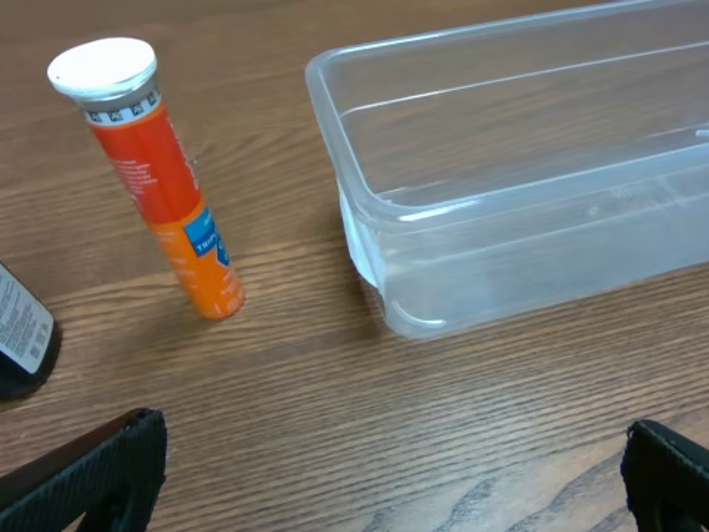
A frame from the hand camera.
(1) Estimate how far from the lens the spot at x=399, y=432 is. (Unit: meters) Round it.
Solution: around 0.22 m
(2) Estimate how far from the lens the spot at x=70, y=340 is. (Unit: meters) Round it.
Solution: around 0.27 m
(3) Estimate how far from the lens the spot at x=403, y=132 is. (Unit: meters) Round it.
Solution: around 0.28 m
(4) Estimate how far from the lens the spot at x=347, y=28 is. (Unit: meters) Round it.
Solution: around 0.49 m
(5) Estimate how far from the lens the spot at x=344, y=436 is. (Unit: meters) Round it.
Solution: around 0.22 m
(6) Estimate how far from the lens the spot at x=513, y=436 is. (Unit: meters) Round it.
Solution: around 0.21 m
